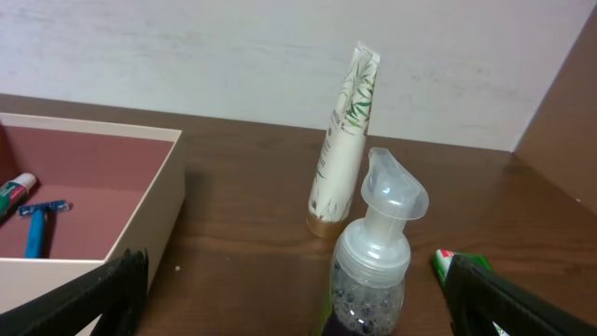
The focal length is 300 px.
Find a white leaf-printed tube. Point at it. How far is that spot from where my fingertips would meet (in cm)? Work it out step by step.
Where the fingertips would meet: at (295, 277), depth ~ 9.5 cm
White leaf-printed tube: at (343, 140), depth ~ 28.9 cm
Forward = object depth - fingertip depth = 28.9 - 9.5 = 19.4 cm
Right of the fingertips ~ 4.6 cm
Down from the fingertips ~ -6.0 cm
Distance = sqrt(forward**2 + right**2 + down**2) = sqrt(19.4**2 + 4.6**2 + (-6.0)**2) = 20.8 cm
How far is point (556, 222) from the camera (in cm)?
45.0
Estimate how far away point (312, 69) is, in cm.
56.3
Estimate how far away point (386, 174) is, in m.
0.16
